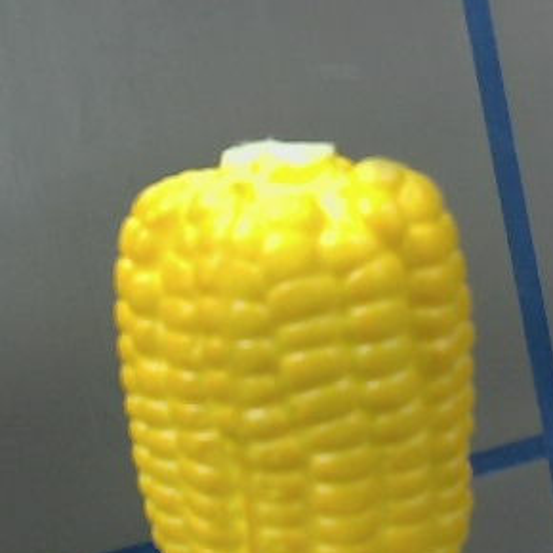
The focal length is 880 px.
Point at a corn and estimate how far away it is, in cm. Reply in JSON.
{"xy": [294, 304], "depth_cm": 10.6}
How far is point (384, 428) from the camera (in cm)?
11.1
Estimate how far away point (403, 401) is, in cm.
11.1
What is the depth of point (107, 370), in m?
0.322
